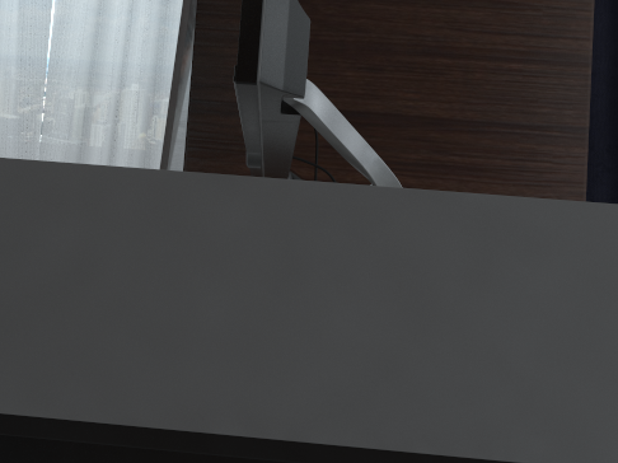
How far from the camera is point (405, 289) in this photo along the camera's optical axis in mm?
827

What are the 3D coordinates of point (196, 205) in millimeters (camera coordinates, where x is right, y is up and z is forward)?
(-83, 19, 824)

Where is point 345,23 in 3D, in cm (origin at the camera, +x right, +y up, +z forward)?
(7, 42, 227)

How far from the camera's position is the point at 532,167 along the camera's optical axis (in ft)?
7.45

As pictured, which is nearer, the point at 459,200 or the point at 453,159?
the point at 459,200

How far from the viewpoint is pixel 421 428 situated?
82 centimetres

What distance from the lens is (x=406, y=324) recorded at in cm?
83

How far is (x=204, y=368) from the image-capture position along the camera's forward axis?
0.82 metres

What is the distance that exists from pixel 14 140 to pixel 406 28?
2062 millimetres

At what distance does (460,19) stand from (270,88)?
4.57ft

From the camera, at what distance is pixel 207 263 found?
822 millimetres

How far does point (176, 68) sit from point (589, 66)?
0.82 m

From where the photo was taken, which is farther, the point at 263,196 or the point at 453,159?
the point at 453,159

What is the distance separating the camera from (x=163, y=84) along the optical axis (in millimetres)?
3913

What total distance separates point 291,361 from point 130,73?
325 cm

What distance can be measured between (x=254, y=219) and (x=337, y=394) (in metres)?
0.14

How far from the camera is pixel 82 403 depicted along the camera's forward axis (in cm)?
82

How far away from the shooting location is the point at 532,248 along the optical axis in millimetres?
831

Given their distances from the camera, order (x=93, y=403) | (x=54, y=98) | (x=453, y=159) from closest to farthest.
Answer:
(x=93, y=403)
(x=453, y=159)
(x=54, y=98)

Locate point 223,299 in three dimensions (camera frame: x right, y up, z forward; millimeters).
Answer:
(-63, -49, 821)

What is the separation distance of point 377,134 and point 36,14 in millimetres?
2097

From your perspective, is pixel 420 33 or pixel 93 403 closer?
pixel 93 403

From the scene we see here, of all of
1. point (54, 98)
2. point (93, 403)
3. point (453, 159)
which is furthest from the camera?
point (54, 98)
